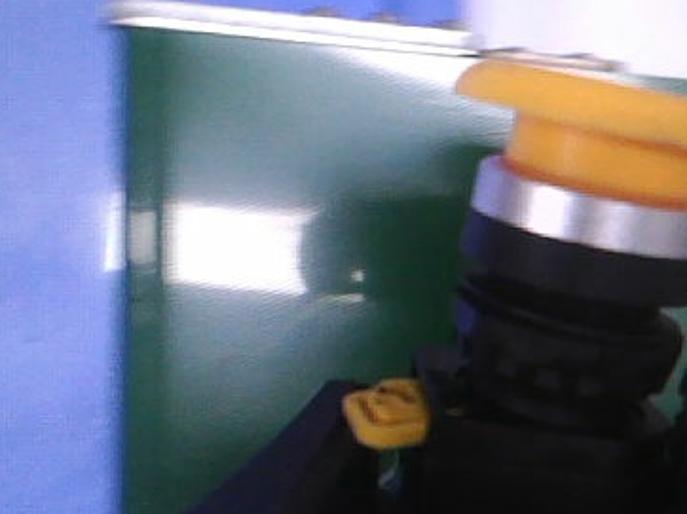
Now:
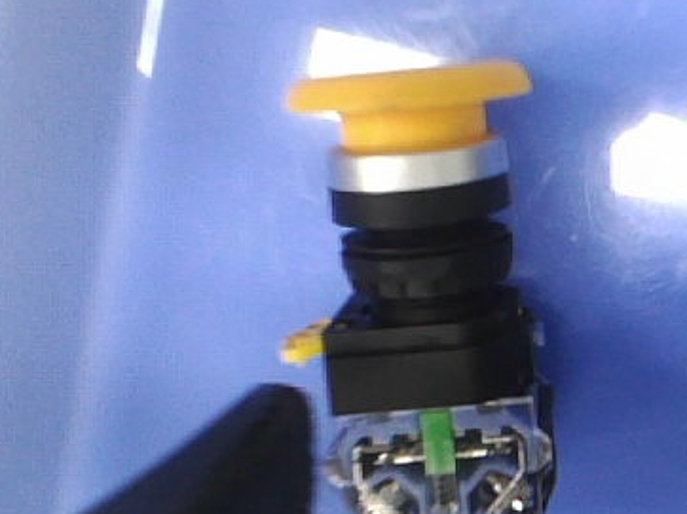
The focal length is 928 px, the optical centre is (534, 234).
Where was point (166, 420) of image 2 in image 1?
out of view
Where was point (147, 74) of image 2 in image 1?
out of view
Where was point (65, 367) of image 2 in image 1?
out of view
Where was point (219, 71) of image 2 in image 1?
out of view
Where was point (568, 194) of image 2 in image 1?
out of view
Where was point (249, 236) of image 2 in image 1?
out of view
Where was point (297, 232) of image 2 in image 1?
out of view
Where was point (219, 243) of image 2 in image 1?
out of view
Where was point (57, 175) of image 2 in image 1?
out of view
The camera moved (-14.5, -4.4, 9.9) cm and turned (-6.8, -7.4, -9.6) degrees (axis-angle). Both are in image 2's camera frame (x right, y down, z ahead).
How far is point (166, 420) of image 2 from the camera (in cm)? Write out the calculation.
Match in image 1: out of view, so can't triangulate
Depth by eye ≈ 18.1 cm
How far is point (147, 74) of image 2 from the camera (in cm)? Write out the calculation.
Match in image 1: out of view, so can't triangulate
Depth by eye ≈ 17.0 cm
